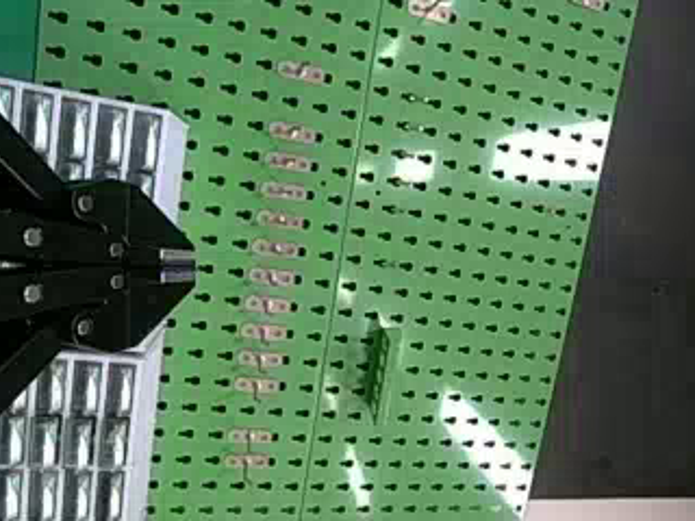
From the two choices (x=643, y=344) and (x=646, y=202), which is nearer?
(x=646, y=202)

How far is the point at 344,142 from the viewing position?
828 mm

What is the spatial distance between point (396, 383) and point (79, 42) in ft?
2.537

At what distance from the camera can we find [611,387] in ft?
3.542

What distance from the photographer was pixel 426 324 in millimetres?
896

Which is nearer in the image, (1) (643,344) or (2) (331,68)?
(2) (331,68)

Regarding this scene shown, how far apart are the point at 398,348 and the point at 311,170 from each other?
13.74 inches

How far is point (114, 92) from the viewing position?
0.750 m

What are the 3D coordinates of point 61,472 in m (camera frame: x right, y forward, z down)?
(-0.392, 0.669, 0.293)

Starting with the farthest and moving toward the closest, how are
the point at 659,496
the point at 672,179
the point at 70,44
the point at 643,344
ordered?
the point at 659,496 > the point at 643,344 > the point at 672,179 > the point at 70,44

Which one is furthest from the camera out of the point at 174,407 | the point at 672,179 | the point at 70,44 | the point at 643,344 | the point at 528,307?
the point at 643,344

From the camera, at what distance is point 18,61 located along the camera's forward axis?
684 mm

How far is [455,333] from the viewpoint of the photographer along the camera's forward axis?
0.906 meters

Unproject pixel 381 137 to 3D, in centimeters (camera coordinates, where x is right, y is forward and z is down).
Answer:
(6.1, 82.7, -21.7)

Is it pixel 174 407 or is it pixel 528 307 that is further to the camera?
pixel 528 307

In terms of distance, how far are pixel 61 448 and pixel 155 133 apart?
445mm

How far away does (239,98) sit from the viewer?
2.561ft

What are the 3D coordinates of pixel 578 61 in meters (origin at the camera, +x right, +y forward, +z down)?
(0.444, 0.866, -0.381)

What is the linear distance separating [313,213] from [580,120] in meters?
0.552

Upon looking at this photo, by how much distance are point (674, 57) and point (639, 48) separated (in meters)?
0.090

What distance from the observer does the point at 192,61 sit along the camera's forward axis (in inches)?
29.98

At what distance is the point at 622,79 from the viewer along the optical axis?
3.115 feet

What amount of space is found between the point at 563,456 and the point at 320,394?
25.71 inches
